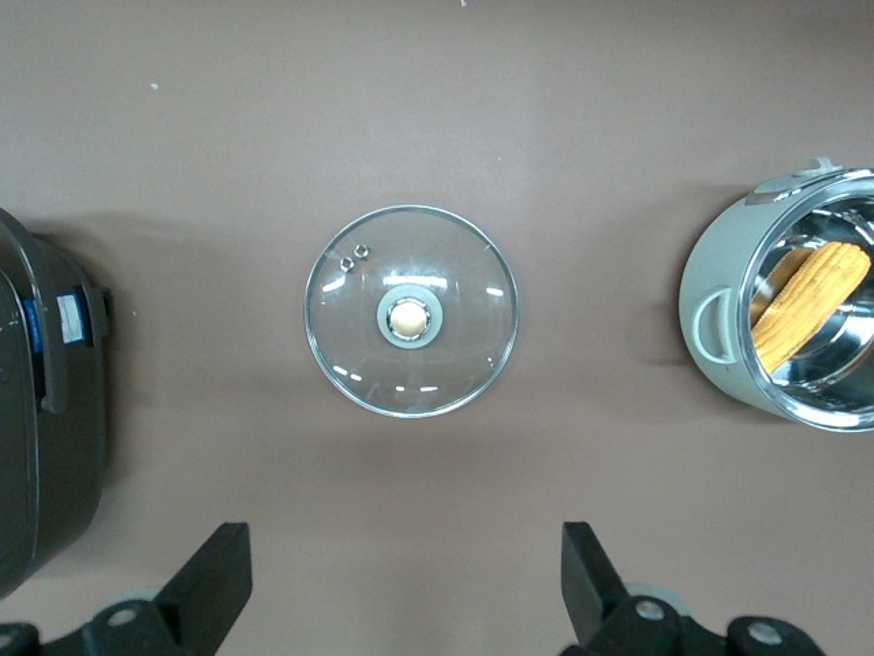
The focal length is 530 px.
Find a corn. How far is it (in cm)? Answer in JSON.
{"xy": [806, 305], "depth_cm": 53.6}
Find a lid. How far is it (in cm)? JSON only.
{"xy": [411, 313], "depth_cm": 56.0}
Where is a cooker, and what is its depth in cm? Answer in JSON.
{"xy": [47, 410], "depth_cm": 47.5}
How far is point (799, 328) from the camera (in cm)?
53.9
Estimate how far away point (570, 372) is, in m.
0.613
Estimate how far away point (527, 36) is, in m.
0.562
